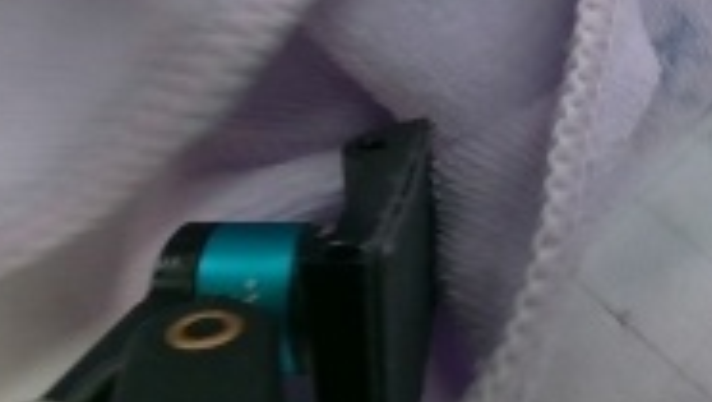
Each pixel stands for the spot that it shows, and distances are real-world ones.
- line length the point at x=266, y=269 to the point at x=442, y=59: 3.1 cm
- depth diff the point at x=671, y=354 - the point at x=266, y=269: 5.1 cm
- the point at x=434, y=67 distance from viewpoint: 9.2 cm
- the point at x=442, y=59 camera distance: 9.2 cm
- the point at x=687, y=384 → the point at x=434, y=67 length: 7.1 cm
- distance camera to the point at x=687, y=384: 12.7 cm
